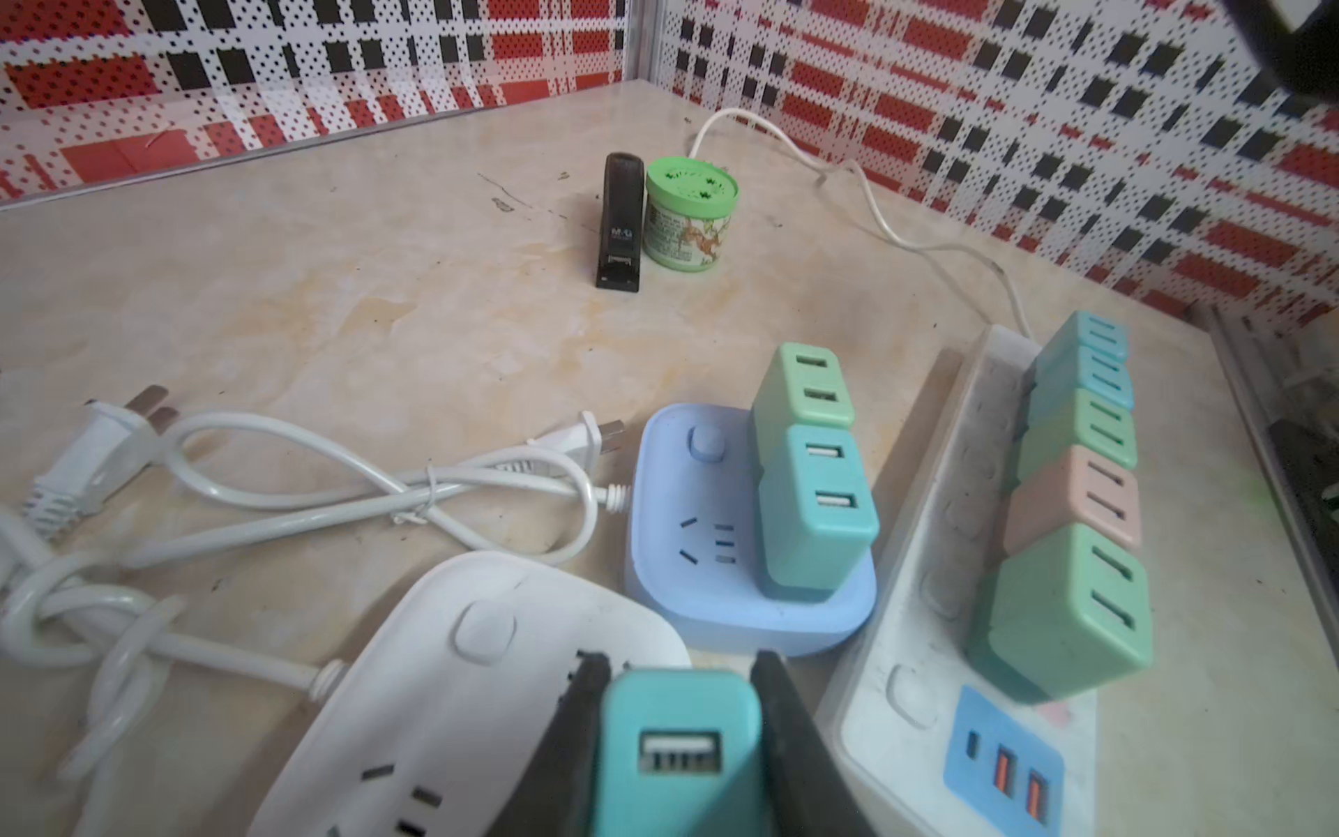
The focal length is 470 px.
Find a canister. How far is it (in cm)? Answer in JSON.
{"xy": [687, 217], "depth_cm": 32.2}
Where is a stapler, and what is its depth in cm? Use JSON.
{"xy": [621, 225], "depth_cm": 30.8}
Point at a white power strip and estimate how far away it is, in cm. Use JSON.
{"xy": [464, 710], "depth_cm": 13.2}
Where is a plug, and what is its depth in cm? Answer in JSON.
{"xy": [677, 754], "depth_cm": 7.2}
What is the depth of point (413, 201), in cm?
34.8
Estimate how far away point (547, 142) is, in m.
0.457
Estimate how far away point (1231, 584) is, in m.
0.256
